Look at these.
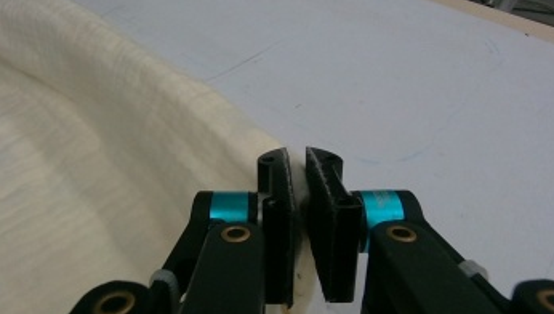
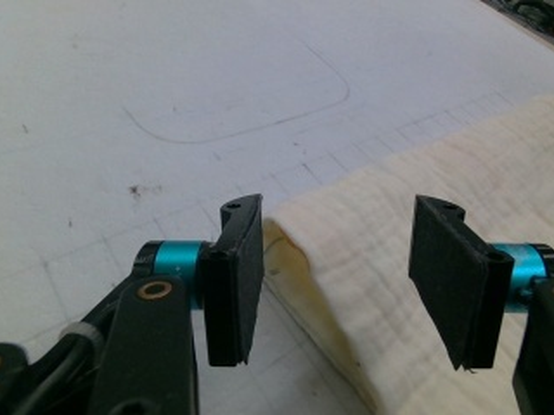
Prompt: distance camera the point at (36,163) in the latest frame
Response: 16.0 centimeters

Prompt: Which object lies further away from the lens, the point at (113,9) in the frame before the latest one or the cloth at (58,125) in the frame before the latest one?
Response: the point at (113,9) in the frame before the latest one

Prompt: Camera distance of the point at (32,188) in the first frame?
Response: 17.2 centimeters

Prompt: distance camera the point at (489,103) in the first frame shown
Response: 22.5 centimeters

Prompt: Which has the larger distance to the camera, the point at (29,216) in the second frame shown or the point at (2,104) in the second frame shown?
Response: the point at (2,104) in the second frame shown

